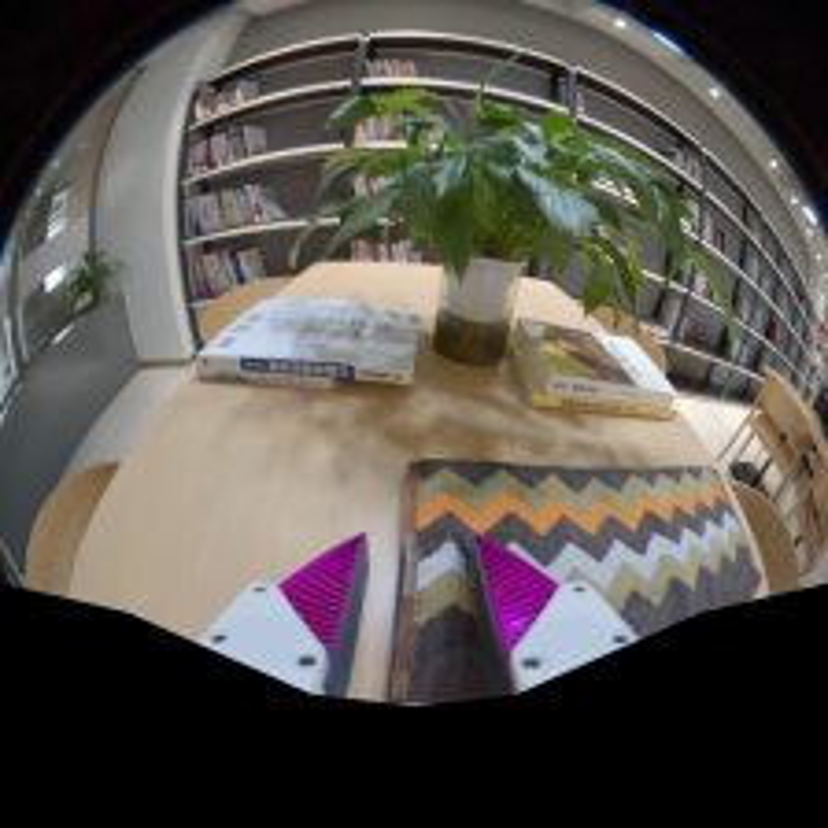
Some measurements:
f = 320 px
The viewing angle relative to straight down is 52°.
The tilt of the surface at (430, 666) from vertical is 86°.
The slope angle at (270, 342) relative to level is 1°.
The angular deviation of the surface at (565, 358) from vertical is 88°.
